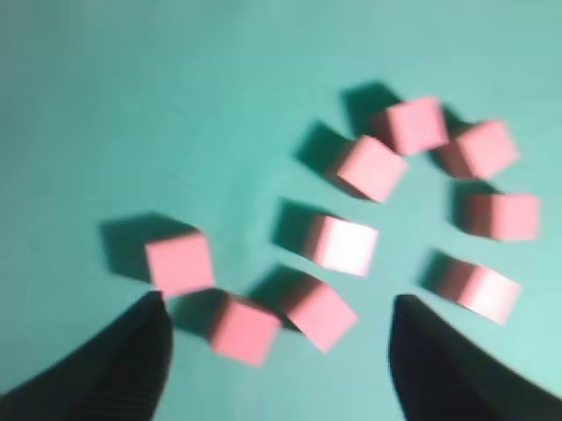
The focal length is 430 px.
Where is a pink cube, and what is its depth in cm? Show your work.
Location: (483, 149)
Edges: (467, 130), (491, 176)
Size in the image = sqrt((491 - 467)^2 + (176 - 130)^2) = 52 px
Actual size ≈ 3.6 cm
Depth = focal length * actual size / size in the image = 430 * 3.6 / 52 = 29.8 cm
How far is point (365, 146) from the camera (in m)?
0.274
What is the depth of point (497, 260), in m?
0.350
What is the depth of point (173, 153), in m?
0.269
